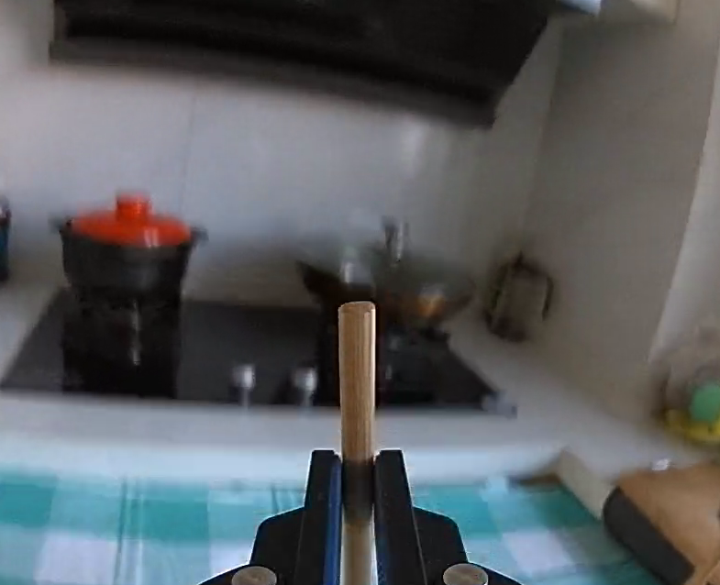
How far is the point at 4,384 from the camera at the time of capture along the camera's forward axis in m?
0.622

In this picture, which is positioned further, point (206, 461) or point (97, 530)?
point (206, 461)

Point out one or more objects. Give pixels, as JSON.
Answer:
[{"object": "chopstick", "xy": [357, 378]}]

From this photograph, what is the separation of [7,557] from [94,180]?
2.542 ft

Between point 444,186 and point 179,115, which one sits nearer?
point 179,115

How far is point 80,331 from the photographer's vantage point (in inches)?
30.36

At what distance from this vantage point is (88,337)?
0.774m

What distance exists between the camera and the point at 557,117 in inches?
47.66

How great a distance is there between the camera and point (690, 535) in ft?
1.789

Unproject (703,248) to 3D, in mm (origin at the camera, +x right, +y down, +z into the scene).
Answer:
(608, -86, 871)

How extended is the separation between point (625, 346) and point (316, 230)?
0.658 m

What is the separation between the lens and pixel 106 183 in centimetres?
102.1

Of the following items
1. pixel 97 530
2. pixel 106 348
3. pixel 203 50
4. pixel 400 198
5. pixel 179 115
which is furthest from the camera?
pixel 400 198

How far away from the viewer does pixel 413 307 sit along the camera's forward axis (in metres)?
0.848

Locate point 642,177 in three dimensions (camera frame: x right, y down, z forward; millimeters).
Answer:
(527, -221, 955)

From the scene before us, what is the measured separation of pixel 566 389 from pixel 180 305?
71.0cm

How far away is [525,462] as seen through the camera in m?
0.759

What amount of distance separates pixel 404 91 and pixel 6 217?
0.801 meters
